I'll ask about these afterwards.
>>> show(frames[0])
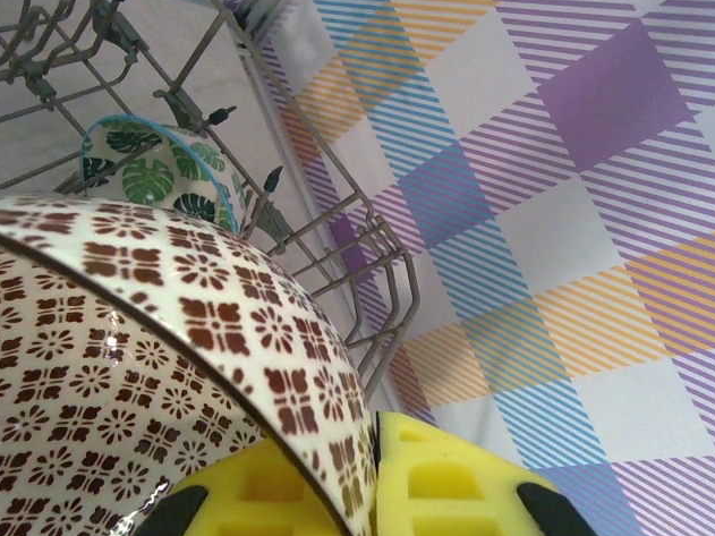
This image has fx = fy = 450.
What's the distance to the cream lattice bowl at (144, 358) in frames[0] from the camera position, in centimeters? 12.8
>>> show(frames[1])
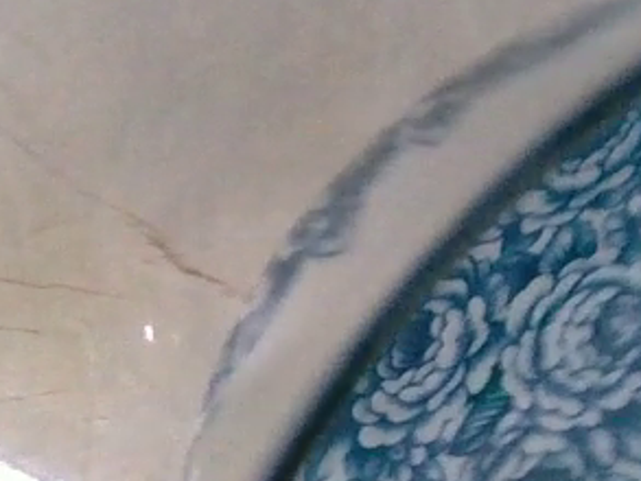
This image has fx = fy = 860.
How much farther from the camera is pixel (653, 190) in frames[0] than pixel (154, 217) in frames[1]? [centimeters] 25.7
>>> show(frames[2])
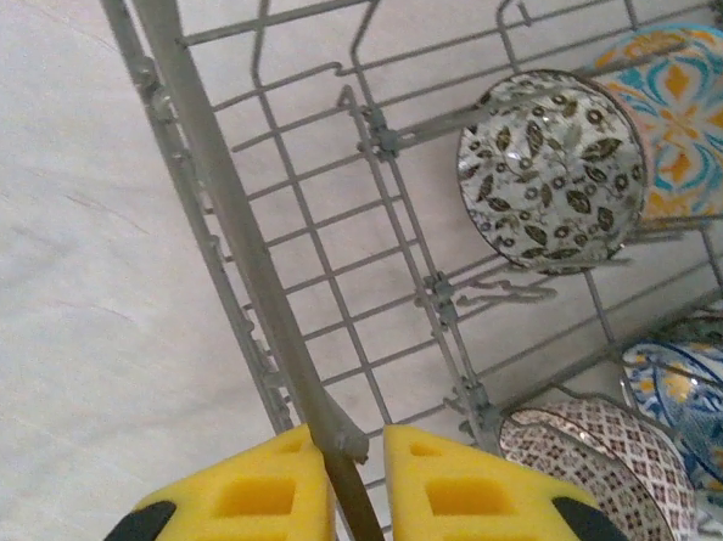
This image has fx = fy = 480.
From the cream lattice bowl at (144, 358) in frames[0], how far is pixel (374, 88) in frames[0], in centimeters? 45.6
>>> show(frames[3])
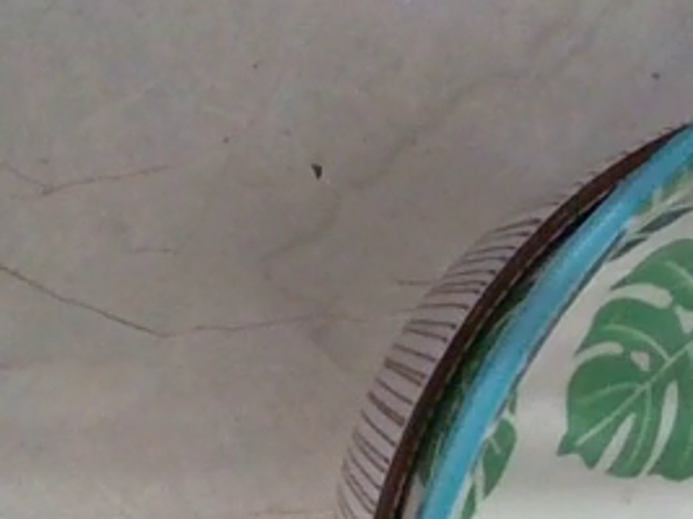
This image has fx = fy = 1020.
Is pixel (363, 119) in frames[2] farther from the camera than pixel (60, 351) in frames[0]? yes
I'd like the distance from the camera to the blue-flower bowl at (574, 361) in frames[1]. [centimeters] 12.3
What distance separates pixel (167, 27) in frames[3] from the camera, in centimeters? 14.2
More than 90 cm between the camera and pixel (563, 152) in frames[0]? no
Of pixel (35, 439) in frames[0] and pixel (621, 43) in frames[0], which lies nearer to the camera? pixel (35, 439) in frames[0]
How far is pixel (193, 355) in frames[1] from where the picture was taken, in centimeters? 11.4
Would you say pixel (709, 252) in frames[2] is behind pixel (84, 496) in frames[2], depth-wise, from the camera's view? yes
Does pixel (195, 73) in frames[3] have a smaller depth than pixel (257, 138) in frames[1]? no
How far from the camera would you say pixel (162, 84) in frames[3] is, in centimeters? 14.2
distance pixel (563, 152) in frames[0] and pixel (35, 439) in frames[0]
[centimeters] 42.0
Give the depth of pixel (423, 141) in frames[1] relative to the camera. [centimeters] 11.5
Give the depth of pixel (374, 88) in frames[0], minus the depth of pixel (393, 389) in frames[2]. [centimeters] 18.3
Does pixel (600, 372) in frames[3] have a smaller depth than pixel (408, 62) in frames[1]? no
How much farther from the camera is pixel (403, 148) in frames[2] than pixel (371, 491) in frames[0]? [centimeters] 26.9
